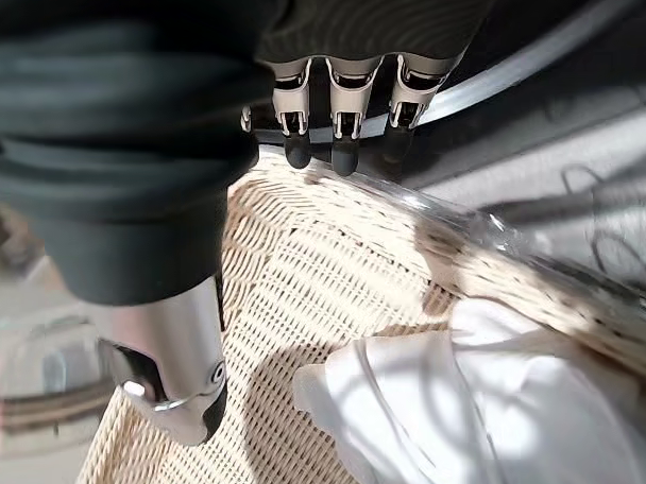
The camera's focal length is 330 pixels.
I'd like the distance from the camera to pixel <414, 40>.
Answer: Roughly 8.6 cm from the viewpoint.
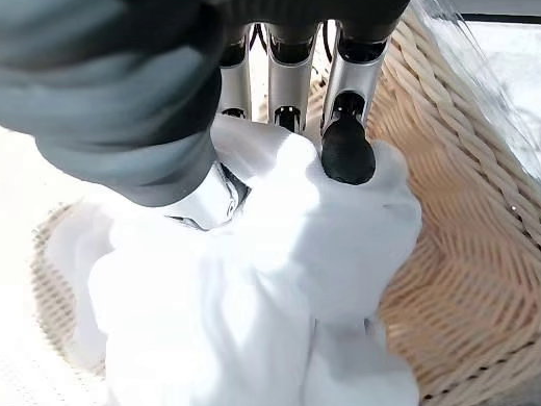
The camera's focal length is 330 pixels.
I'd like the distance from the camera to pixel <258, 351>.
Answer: Roughly 10.5 cm from the viewpoint.
